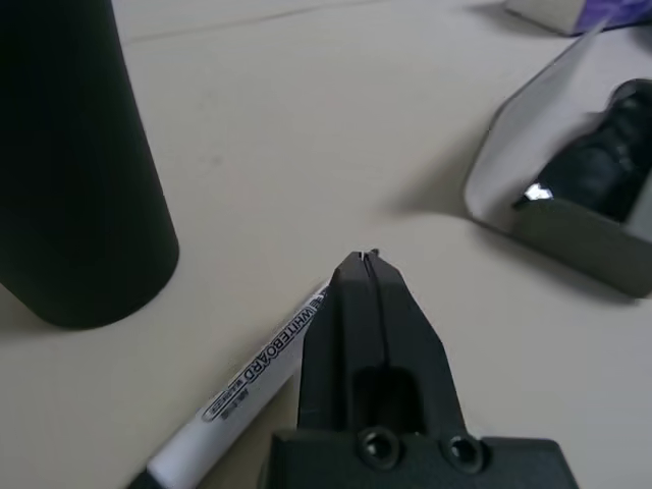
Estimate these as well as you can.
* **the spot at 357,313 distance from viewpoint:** 4 inches
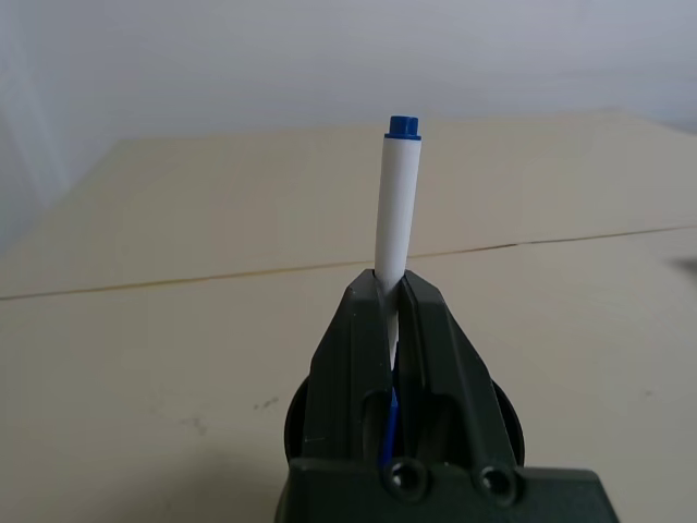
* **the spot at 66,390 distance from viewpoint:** 13 inches
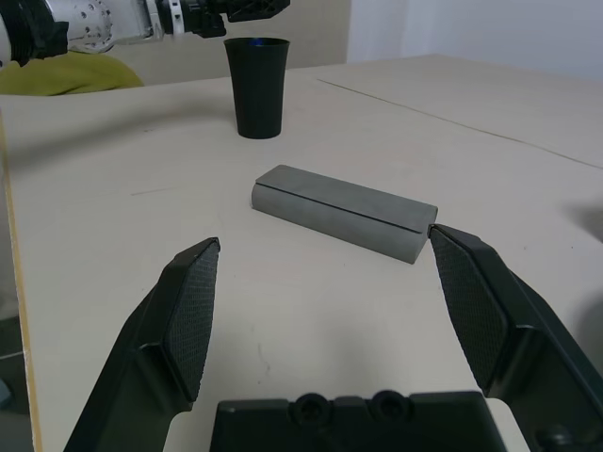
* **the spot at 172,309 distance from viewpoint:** 3 inches
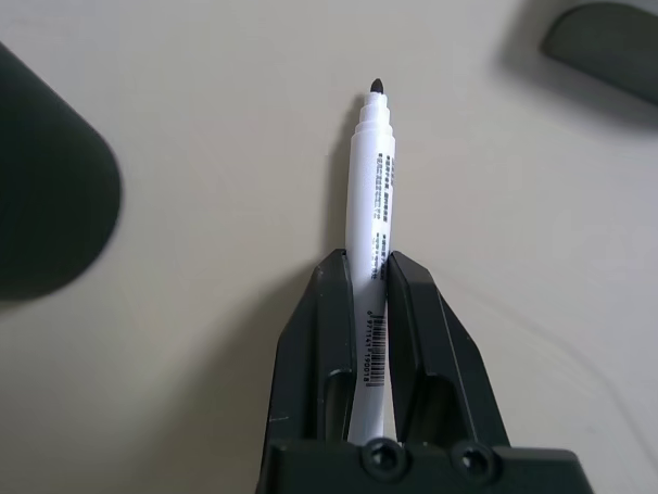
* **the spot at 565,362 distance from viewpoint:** 5 inches
